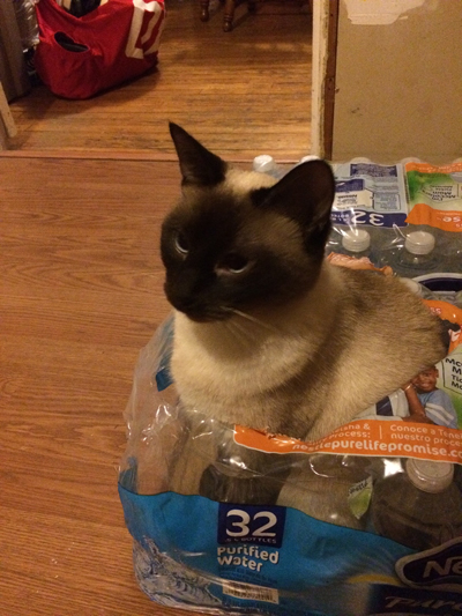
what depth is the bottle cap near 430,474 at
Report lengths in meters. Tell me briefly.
About 0.512 meters from the camera.
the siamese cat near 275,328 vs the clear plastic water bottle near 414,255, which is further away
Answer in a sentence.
The farther one is the clear plastic water bottle.
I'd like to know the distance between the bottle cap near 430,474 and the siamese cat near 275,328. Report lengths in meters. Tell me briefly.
About 0.140 meters.
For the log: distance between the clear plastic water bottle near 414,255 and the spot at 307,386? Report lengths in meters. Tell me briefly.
About 0.251 meters, straight-line.
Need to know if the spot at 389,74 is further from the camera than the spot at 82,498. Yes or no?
Yes
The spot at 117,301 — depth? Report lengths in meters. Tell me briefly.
Maybe 0.876 meters.
